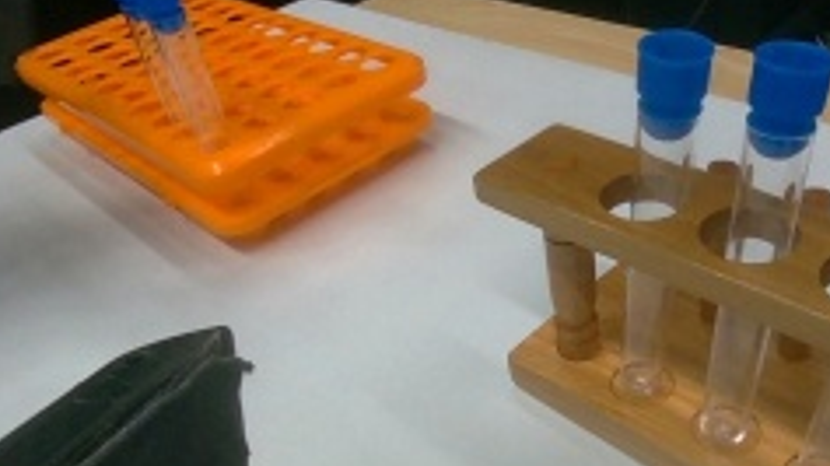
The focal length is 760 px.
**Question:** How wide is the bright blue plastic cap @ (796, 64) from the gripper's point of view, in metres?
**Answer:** Looks like 0.014 m.

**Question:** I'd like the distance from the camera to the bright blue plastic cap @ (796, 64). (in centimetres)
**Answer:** About 14.7 cm.

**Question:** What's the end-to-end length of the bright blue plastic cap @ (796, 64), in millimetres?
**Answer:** My estimate is 22 mm.

